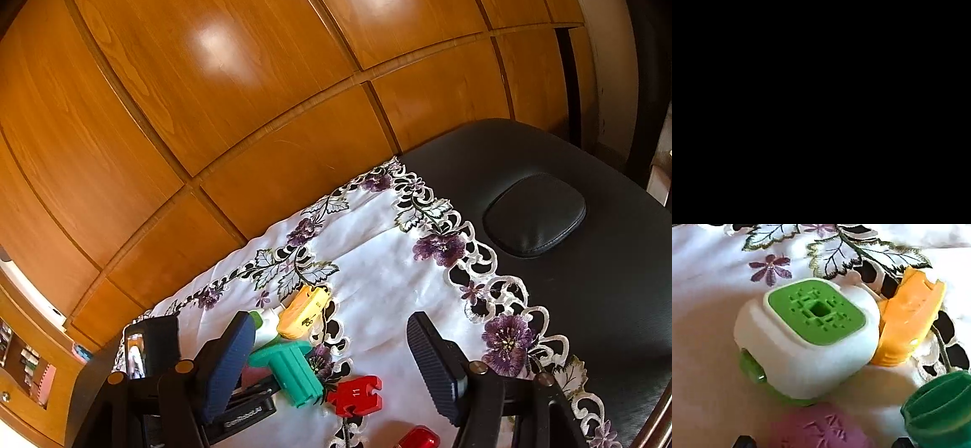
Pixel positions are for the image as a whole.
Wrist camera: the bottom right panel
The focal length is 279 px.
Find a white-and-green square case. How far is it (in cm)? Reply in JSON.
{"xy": [811, 342], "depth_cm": 9.9}
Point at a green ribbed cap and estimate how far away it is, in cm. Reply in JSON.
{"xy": [956, 437], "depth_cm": 8.0}
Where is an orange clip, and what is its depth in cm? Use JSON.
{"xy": [909, 323], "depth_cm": 13.5}
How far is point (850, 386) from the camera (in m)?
0.14
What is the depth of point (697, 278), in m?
0.16
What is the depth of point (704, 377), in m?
0.13
